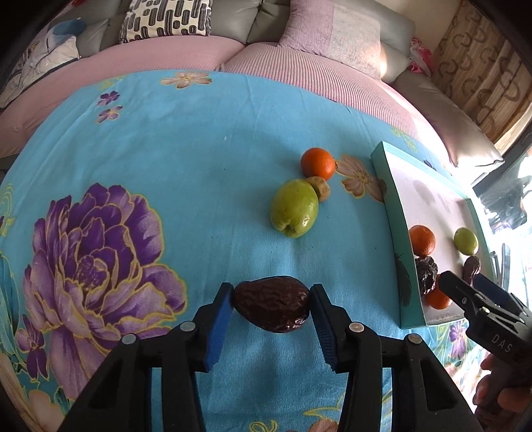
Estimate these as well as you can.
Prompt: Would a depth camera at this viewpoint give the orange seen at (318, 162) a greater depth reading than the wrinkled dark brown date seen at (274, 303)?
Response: yes

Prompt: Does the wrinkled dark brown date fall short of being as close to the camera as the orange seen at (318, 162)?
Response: no

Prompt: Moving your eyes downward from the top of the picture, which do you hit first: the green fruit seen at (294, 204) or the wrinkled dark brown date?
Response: the green fruit

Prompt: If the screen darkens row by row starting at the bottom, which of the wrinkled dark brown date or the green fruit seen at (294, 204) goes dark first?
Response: the wrinkled dark brown date

